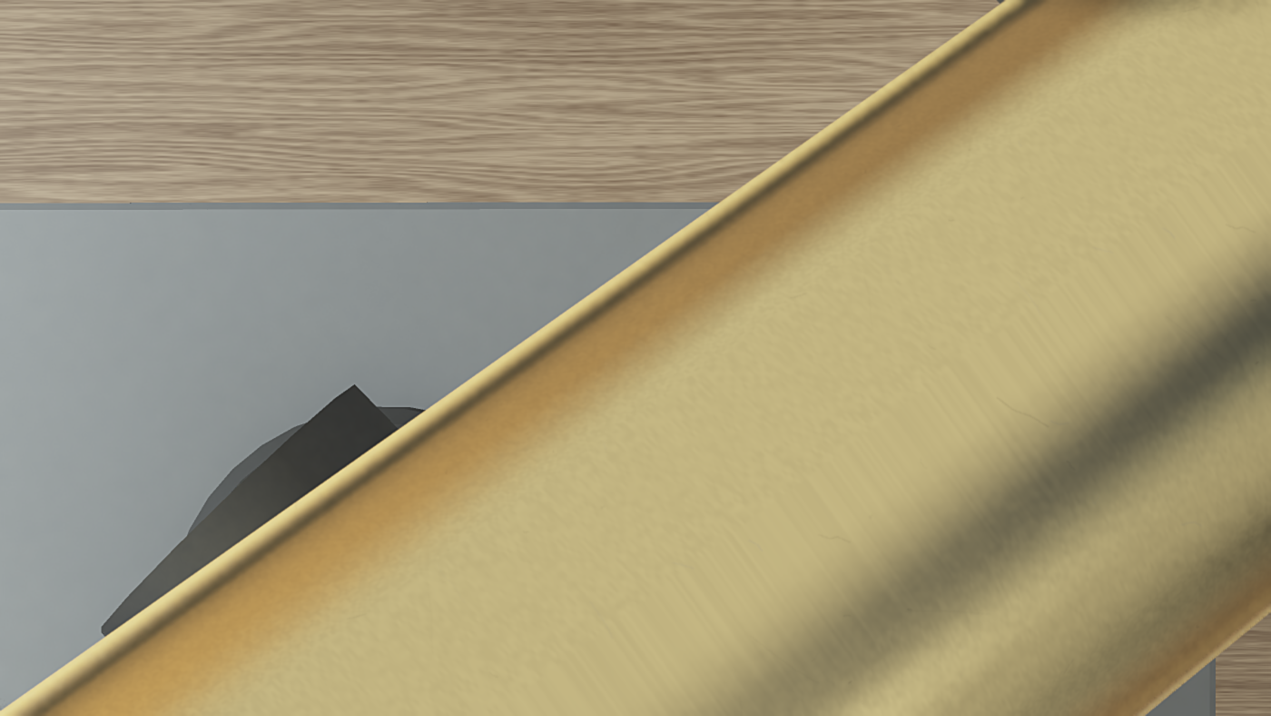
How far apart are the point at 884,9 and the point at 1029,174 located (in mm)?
1432

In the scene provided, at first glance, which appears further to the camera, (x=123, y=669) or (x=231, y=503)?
(x=231, y=503)

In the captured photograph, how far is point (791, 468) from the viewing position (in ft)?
1.02

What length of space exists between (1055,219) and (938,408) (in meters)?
0.02

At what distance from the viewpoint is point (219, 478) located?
3.130 ft

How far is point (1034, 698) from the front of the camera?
320 mm

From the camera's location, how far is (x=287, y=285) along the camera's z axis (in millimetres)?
954

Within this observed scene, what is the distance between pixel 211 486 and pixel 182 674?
2.146ft

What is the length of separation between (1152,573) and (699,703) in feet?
0.16

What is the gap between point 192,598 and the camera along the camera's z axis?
317mm

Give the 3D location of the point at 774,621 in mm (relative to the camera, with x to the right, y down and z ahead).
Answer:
(12, 23, 307)

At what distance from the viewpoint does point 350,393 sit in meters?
0.84

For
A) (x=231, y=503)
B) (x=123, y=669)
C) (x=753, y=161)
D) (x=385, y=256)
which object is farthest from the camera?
(x=753, y=161)

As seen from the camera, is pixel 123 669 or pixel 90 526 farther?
pixel 90 526

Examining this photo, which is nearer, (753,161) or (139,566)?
(139,566)

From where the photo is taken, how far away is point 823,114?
1.75 m

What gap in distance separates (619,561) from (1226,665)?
1.48m

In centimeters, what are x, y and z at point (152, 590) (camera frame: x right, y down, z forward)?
(-11.4, 5.5, 81.5)

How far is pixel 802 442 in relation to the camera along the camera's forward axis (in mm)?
313

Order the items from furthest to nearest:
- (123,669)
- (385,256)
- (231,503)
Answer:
(385,256)
(231,503)
(123,669)

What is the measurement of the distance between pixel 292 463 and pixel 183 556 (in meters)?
0.03

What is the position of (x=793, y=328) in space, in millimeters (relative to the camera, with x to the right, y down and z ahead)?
(15, -3, 320)

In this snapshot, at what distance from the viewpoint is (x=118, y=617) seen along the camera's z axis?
82.6cm
